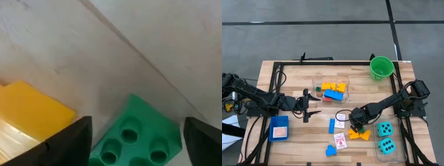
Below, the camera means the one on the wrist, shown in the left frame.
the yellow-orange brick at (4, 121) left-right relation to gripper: Left
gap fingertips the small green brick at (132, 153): 18 mm
